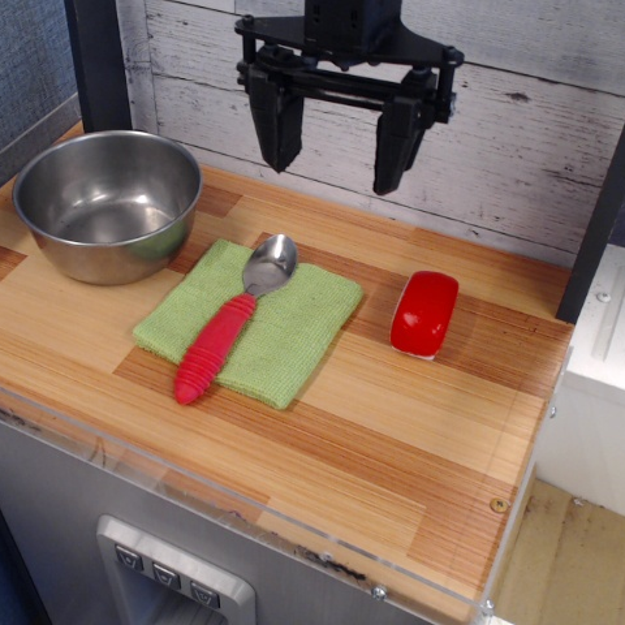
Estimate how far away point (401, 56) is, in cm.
32.2
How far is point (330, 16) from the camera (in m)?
0.322
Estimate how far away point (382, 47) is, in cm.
32.9
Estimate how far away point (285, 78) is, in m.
0.358
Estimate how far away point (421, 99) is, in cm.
32.9
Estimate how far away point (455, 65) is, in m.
0.318
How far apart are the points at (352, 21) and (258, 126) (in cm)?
7.0
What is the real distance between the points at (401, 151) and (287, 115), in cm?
6.2
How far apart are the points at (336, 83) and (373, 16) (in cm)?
3.4
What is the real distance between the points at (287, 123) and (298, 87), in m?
0.022
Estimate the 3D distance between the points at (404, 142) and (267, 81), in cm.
6.7
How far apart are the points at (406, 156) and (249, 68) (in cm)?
8.1
